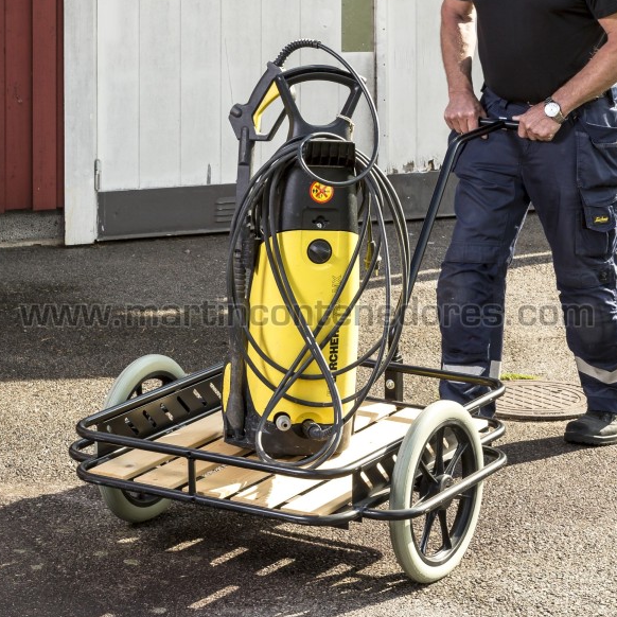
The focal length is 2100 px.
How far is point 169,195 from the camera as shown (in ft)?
43.6

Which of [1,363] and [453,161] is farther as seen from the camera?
[1,363]

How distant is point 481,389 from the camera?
7.67m

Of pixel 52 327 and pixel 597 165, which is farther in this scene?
pixel 52 327

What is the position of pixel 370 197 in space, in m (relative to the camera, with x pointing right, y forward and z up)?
(0.18, 6.15, 0.32)

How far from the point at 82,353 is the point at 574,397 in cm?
225

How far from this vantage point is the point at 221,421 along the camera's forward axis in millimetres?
6801

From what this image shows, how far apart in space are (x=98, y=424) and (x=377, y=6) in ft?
26.5

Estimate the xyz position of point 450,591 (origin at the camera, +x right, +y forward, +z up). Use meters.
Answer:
(0.40, 5.93, -0.80)

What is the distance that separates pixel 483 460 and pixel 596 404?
138 centimetres

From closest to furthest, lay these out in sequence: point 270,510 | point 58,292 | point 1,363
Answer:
point 270,510, point 1,363, point 58,292

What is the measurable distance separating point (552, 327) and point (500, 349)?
9.61 ft

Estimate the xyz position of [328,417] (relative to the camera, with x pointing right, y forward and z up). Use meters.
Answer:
(0.06, 6.25, -0.32)

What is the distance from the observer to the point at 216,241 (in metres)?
13.4

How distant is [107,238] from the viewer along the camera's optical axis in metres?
13.1

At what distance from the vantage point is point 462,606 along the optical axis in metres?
5.78

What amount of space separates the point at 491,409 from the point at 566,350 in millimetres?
2415

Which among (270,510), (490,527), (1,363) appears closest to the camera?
(270,510)

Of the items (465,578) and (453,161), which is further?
(453,161)

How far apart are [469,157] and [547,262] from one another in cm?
547

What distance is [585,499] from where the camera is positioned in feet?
23.2

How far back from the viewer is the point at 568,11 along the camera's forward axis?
7.20m

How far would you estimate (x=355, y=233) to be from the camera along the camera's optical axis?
613 centimetres
